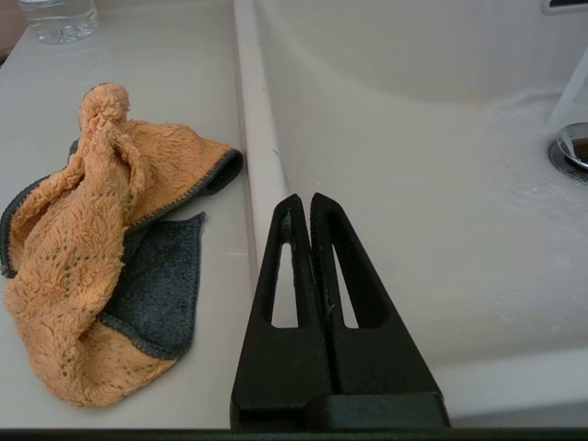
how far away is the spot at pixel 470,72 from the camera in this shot 380 mm
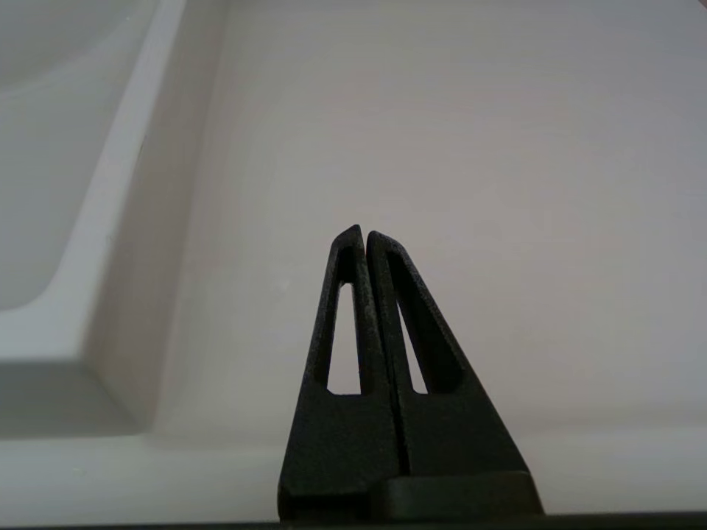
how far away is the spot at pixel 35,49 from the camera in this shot 345 mm
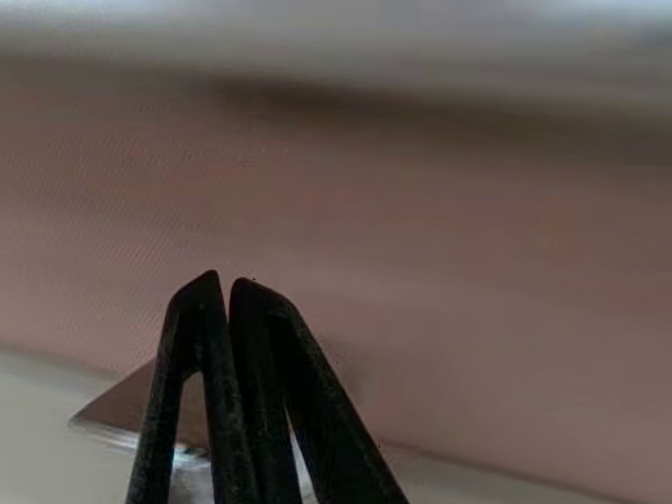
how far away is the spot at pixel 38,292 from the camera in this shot 273 mm
